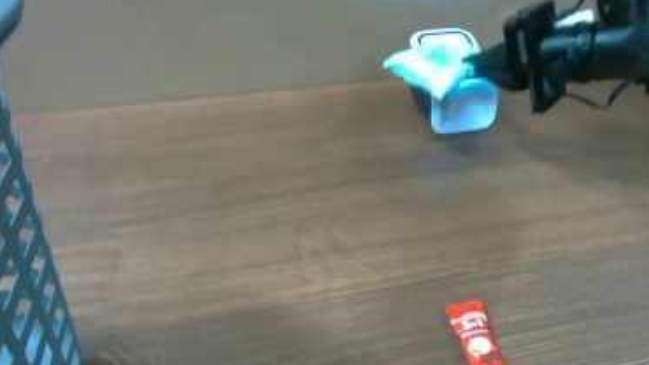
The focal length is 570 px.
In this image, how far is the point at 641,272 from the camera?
1.638 feet

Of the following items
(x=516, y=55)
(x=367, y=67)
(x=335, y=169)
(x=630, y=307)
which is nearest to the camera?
(x=630, y=307)

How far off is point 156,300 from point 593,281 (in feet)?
1.28

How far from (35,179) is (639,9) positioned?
616 millimetres

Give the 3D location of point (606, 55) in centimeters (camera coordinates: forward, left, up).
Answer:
(49.3, -25.5, 11.6)

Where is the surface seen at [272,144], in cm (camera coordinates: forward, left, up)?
(69.1, 5.8, 4.3)

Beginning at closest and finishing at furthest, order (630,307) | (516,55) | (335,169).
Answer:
1. (630,307)
2. (516,55)
3. (335,169)

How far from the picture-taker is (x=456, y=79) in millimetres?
638

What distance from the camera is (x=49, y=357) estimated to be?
1.151 ft

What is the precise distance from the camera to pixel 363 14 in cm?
75.3

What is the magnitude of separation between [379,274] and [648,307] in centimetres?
24.3

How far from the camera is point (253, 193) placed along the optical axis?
618 mm

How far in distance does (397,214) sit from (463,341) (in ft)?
0.56

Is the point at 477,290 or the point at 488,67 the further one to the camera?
the point at 488,67

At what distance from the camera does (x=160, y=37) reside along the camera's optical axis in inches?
28.82

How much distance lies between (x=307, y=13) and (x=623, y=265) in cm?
48.1

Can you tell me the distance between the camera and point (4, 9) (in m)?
0.28

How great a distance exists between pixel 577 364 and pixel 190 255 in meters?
0.35

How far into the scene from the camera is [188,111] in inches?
29.66

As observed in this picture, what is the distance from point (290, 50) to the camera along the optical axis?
0.77 metres

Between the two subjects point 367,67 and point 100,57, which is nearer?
point 100,57

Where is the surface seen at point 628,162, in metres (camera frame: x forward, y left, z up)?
(0.642, -0.365, 0.026)

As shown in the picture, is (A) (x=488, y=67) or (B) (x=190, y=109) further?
(B) (x=190, y=109)
